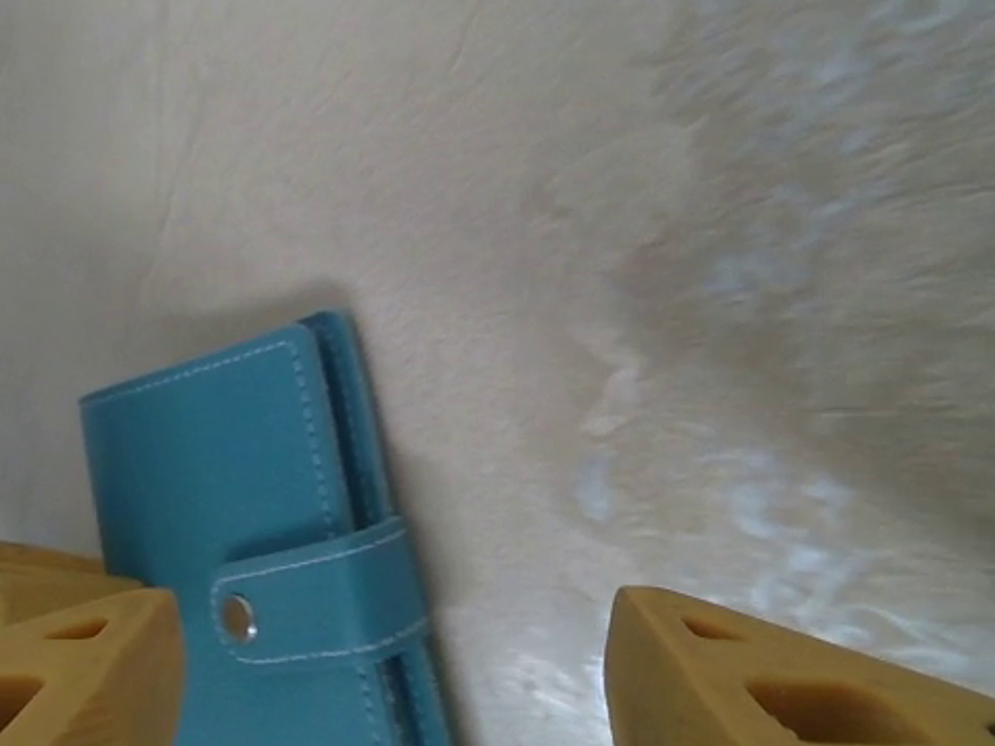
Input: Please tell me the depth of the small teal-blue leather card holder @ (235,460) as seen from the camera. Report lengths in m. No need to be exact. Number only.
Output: 0.17
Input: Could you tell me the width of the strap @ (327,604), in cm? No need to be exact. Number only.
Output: 2
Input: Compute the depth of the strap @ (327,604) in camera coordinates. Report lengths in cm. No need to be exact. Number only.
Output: 15
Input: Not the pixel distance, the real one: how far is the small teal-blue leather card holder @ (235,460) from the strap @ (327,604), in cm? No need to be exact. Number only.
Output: 4
